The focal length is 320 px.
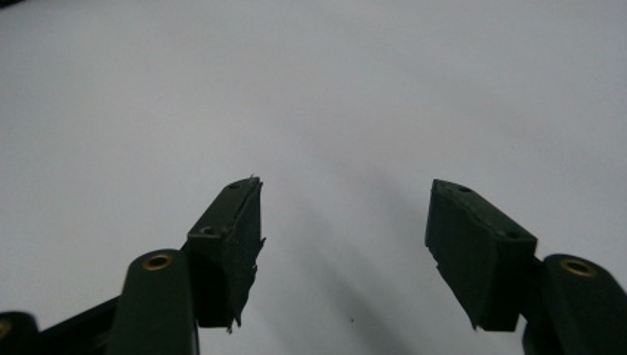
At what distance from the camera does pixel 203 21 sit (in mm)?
266

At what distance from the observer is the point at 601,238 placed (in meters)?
0.155

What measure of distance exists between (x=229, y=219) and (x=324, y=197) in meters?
0.102

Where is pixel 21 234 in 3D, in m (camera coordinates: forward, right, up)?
(0.169, -0.155, -0.030)

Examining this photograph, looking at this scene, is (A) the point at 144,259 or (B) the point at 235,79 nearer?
(A) the point at 144,259

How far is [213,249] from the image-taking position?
6.9 centimetres

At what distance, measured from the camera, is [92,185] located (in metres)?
0.184

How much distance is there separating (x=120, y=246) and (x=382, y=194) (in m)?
0.139

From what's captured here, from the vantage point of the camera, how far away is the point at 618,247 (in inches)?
5.98

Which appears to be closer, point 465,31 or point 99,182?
point 99,182

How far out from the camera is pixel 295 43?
246 mm

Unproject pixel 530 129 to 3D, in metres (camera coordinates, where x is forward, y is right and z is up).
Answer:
(0.192, 0.131, 0.029)

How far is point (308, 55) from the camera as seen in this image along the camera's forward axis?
0.237 meters

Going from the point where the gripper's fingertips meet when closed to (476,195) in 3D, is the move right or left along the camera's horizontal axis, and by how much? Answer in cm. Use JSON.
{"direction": "right", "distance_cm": 3.6}

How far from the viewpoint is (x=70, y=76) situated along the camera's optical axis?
0.236 metres

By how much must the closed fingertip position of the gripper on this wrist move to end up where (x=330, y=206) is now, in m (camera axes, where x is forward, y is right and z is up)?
(0.059, 0.000, -0.009)

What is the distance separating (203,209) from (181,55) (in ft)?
0.449

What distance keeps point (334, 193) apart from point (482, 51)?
0.527 feet

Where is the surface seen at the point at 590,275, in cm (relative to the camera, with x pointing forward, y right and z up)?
(6.2, 5.4, -1.9)

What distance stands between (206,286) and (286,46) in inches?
8.36

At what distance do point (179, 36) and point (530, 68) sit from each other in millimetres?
263

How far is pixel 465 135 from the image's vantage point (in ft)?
0.630

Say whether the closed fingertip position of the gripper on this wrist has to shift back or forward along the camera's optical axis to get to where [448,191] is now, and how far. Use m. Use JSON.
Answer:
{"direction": "back", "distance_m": 0.020}

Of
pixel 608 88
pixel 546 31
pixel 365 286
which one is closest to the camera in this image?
pixel 365 286

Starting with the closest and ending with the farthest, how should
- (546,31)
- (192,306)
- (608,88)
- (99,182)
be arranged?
(192,306) → (99,182) → (608,88) → (546,31)

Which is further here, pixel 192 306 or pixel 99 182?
pixel 99 182

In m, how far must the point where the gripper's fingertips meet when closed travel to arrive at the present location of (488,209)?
0.048
